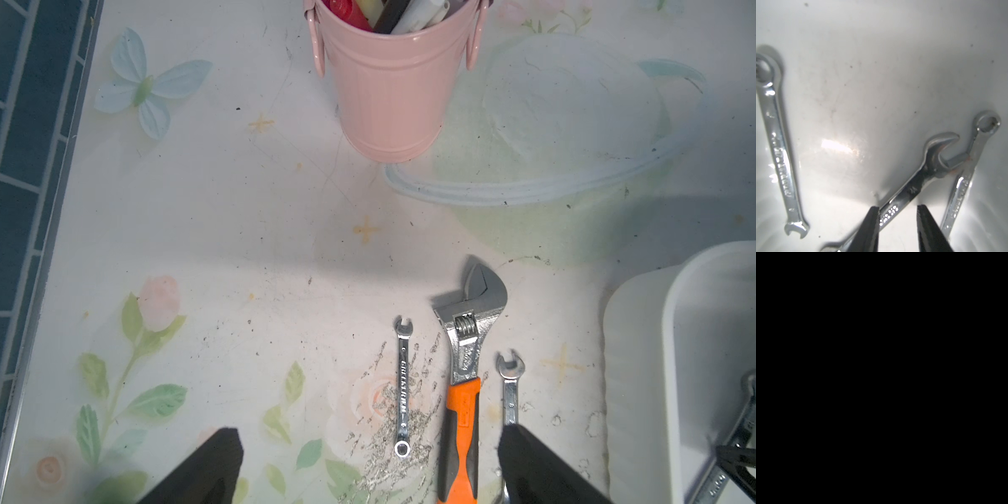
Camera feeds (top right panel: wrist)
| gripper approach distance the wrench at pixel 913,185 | 0.3 inches |
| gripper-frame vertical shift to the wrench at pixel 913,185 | Up by 0.5 inches |
